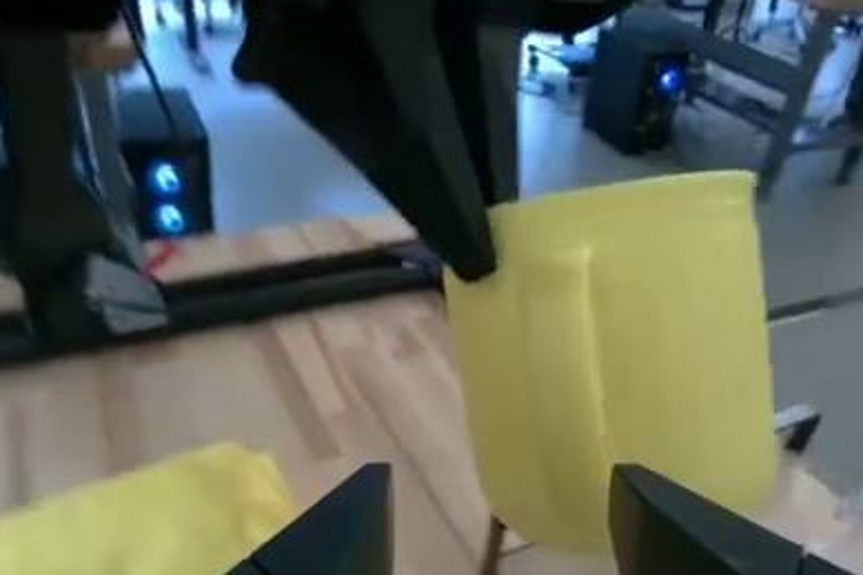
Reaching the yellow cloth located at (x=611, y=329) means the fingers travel 2.4 centimetres right, 0.8 centimetres up and 5.6 centimetres forward.
